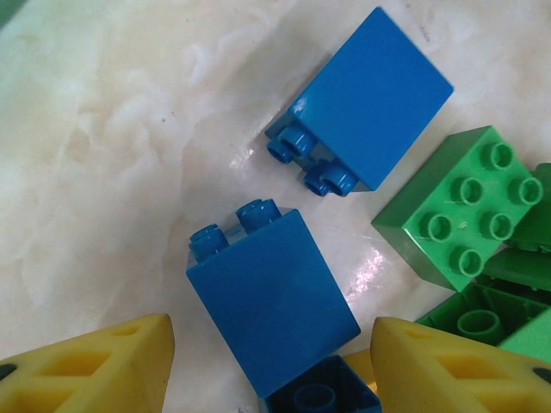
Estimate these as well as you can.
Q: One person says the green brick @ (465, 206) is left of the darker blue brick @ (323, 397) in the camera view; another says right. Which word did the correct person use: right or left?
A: right
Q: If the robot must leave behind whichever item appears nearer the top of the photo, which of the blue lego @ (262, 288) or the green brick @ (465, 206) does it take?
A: the blue lego
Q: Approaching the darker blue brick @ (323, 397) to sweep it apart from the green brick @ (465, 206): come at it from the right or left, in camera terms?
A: right
